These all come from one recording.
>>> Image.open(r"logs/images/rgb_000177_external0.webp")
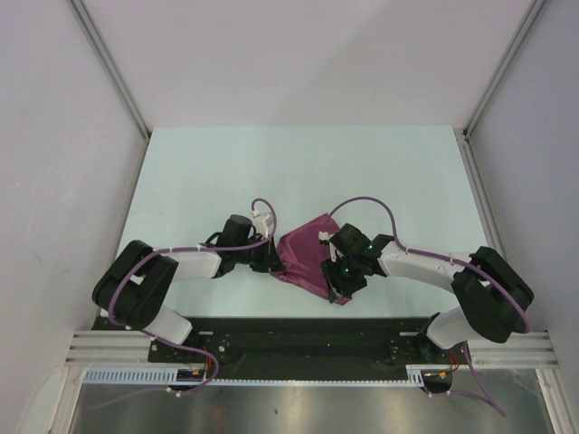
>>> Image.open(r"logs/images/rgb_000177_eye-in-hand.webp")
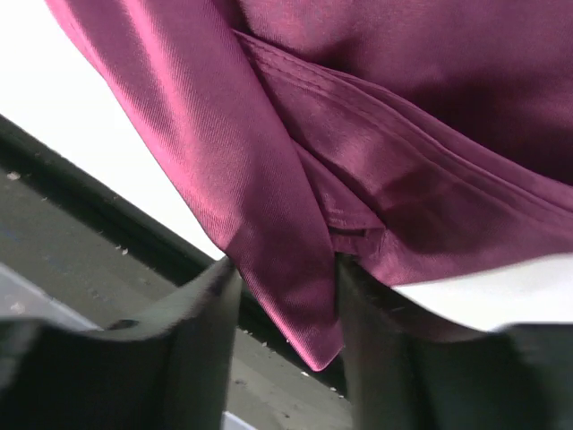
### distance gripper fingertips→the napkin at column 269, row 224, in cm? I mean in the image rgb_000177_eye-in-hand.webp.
Around 2.9 cm

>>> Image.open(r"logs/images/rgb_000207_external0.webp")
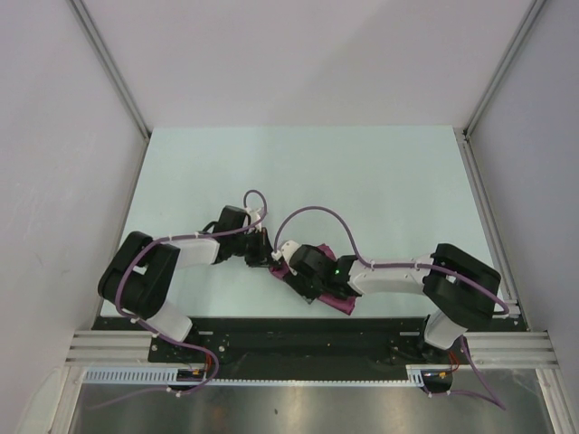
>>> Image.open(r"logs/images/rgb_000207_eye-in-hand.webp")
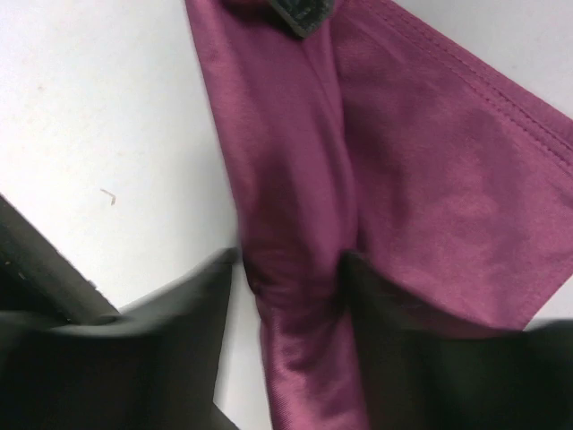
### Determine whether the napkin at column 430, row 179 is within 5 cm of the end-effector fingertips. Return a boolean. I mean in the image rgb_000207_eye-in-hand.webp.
False

